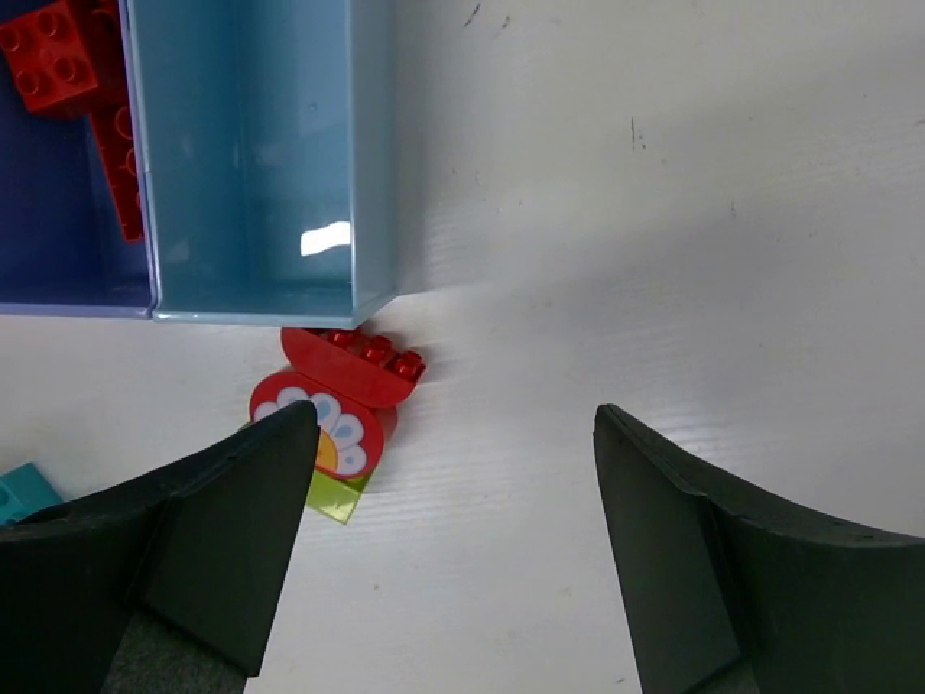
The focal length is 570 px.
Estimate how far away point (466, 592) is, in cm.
29.9
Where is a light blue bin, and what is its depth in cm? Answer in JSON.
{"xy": [265, 97], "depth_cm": 25.0}
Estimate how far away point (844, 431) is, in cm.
26.7
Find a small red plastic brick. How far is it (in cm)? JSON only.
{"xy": [62, 49], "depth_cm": 21.0}
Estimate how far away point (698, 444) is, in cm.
27.3
